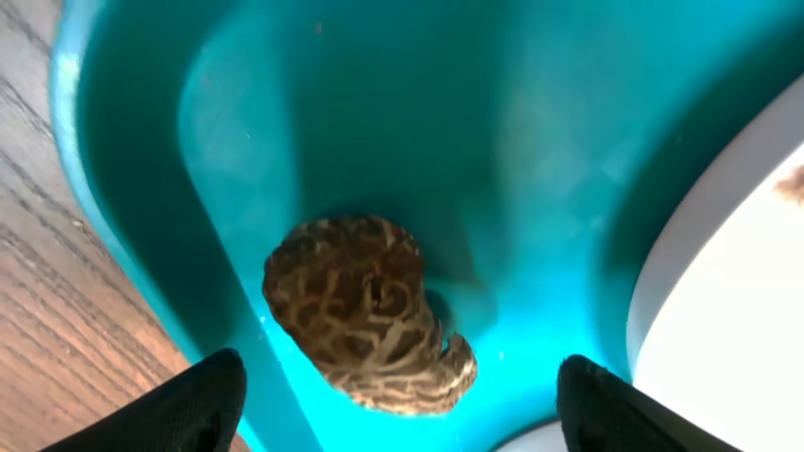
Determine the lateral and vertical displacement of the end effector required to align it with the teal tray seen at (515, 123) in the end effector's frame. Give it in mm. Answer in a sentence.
Jog 26 mm right and 53 mm up.

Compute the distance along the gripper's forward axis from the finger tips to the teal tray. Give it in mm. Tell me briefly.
The teal tray: 22 mm.

